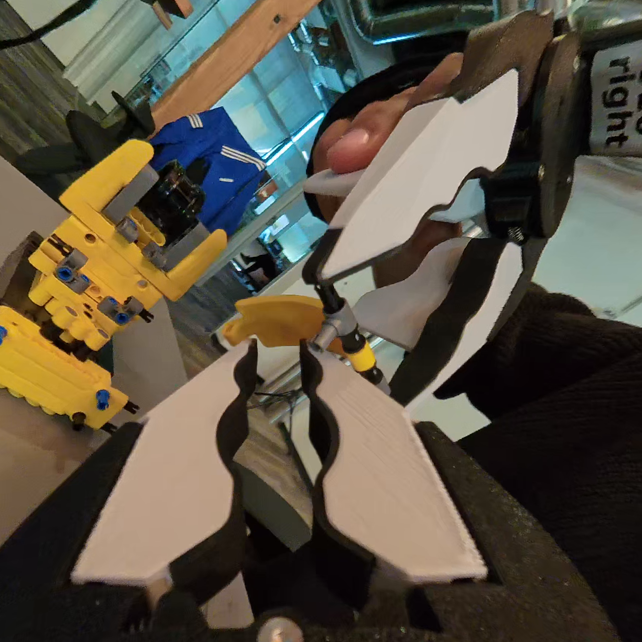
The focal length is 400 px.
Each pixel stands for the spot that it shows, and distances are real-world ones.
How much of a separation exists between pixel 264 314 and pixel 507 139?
0.327 ft

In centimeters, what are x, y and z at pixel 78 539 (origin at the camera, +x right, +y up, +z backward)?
(-4.1, -3.7, -5.9)

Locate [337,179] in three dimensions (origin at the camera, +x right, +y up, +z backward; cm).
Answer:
(0.4, 4.5, -14.3)

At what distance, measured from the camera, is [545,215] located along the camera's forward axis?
0.185 m

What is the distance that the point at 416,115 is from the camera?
127 millimetres

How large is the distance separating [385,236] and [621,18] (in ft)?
9.329

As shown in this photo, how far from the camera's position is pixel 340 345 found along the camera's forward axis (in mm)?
124

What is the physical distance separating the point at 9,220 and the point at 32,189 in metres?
0.085

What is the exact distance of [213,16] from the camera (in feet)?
17.013

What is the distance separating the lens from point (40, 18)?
514.1cm

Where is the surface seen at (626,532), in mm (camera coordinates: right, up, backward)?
(178, -127, -241)

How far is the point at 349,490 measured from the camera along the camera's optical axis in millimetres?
75

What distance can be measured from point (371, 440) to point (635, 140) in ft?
0.590

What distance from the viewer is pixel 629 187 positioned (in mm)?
3044

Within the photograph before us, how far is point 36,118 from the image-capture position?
3.044 metres

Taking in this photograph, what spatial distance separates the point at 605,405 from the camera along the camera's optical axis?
32.1 centimetres
